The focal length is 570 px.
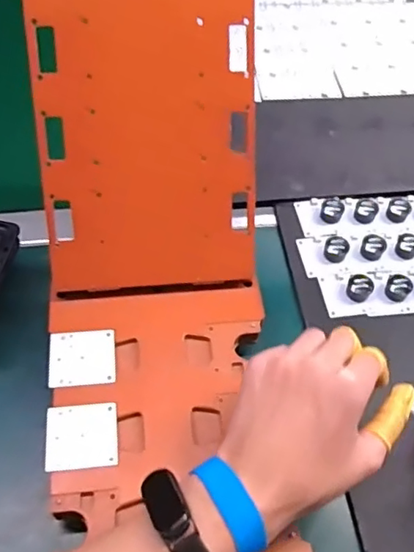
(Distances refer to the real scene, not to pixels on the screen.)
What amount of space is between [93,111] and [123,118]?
2.2cm

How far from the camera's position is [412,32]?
722mm

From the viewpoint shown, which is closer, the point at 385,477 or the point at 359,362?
the point at 359,362

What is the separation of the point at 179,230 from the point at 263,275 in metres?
0.106

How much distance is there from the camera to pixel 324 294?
1.679 ft

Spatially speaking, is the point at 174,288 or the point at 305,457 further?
the point at 174,288

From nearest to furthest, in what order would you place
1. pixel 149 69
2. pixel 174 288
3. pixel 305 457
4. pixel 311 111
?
pixel 305 457 < pixel 149 69 < pixel 174 288 < pixel 311 111

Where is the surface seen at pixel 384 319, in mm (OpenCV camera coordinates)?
(156, 39, 503)

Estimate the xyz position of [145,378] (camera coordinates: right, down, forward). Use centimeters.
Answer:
(-4.6, 7.6, 42.6)

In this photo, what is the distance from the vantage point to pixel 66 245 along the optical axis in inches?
17.18

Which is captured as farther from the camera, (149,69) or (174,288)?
(174,288)

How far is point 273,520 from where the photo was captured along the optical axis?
1.040ft

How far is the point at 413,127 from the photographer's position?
2.068ft

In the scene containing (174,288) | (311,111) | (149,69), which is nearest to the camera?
(149,69)

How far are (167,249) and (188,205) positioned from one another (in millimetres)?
39

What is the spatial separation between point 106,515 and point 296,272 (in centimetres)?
26.5

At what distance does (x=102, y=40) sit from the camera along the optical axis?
400 millimetres

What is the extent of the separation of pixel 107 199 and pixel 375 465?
0.862ft

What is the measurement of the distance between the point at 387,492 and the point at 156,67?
354 mm

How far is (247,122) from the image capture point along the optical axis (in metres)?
0.434

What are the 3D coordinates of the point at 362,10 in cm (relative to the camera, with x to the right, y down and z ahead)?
(20.1, -34.4, 74.0)

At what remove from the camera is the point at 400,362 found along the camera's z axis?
47.6cm

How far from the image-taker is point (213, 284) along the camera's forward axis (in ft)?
1.525
